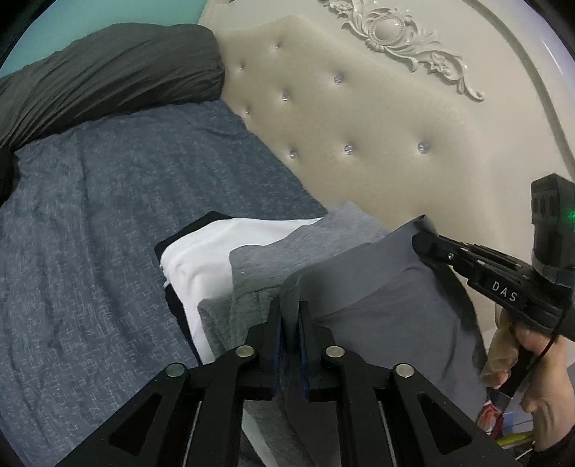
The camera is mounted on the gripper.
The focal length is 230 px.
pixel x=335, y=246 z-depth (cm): 16
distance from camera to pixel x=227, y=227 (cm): 23
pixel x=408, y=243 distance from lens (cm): 18
